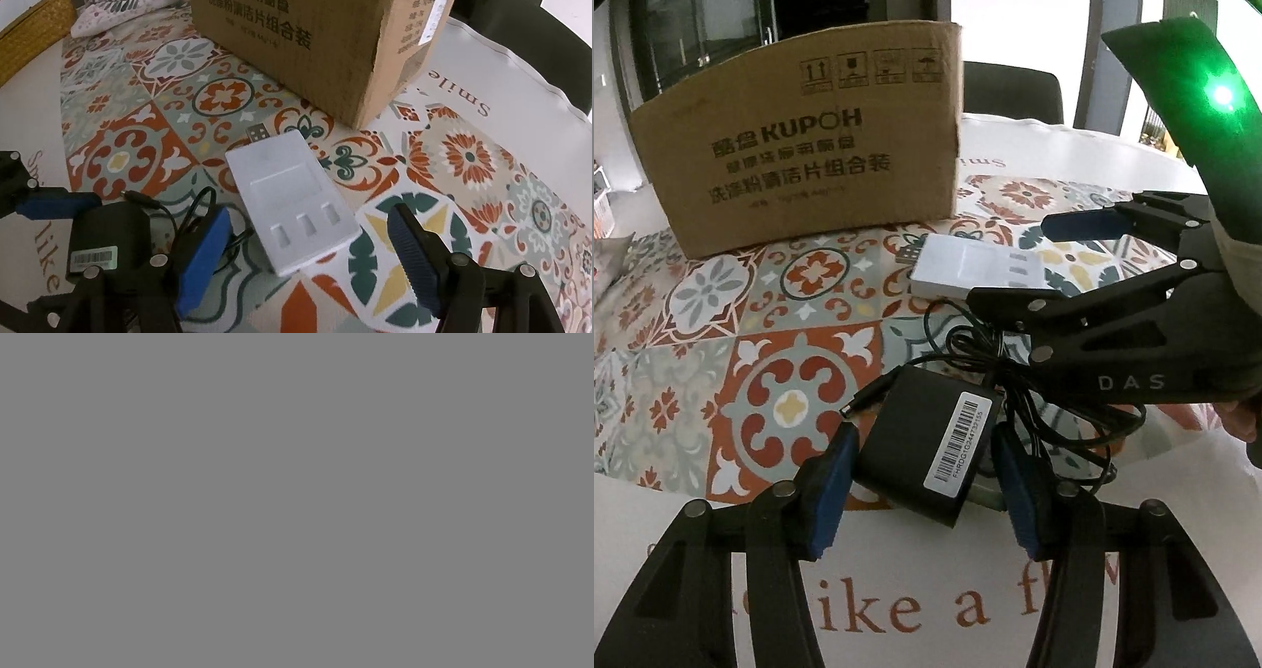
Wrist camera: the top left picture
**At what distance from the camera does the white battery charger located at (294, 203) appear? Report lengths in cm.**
Somewhere near 12.8 cm.

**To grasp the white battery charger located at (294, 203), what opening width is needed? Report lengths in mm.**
47 mm

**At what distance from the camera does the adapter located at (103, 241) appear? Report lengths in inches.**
3.5 in or so.

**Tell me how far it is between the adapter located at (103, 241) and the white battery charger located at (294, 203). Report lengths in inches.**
Roughly 4.0 in in a straight line.

